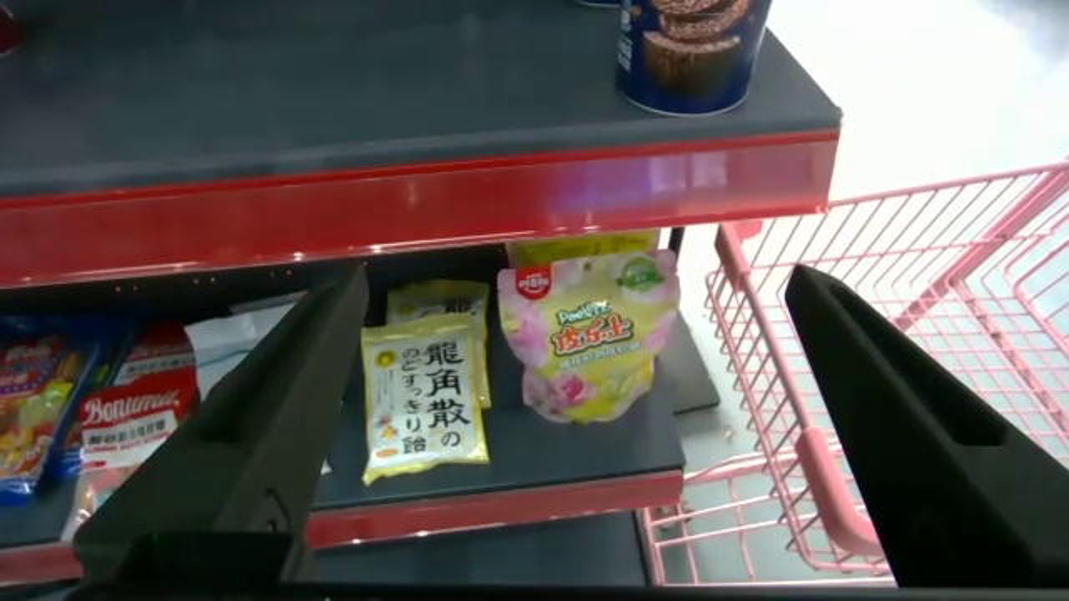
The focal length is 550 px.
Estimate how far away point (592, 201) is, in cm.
25.6
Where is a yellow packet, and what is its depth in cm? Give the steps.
Location: (425, 401)
Edges: (409, 323), (426, 469)
Size in pixels = sqrt((426 - 409)^2 + (469 - 323)^2) = 147 px
Real size ≈ 17.2 cm
Distance = focal length * real size / size in pixels = 550 * 17.2 / 147 = 64.4 cm
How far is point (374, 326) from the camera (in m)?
0.684
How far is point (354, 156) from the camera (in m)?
0.240
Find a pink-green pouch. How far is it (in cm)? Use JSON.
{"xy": [588, 334], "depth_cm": 53.6}
